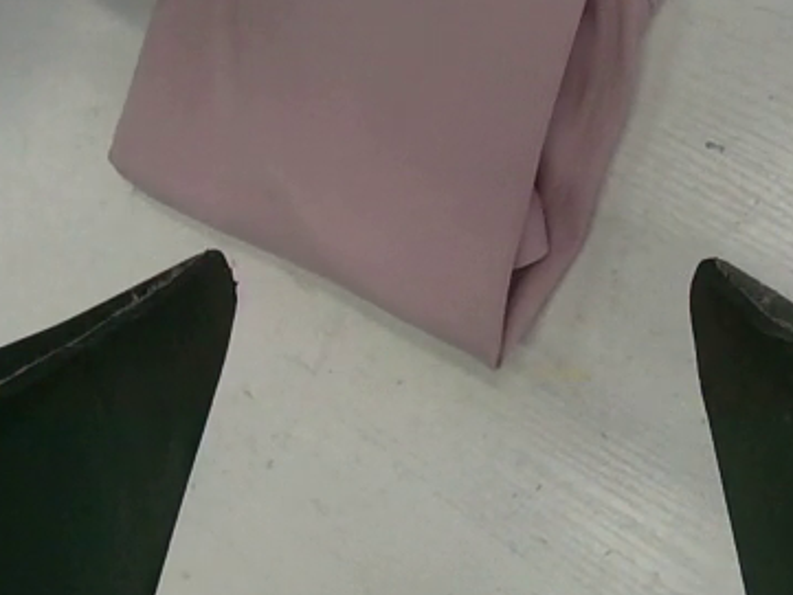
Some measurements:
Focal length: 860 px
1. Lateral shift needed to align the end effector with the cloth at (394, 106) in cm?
3.8 to the left
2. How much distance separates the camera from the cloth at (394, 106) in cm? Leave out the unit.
37.1
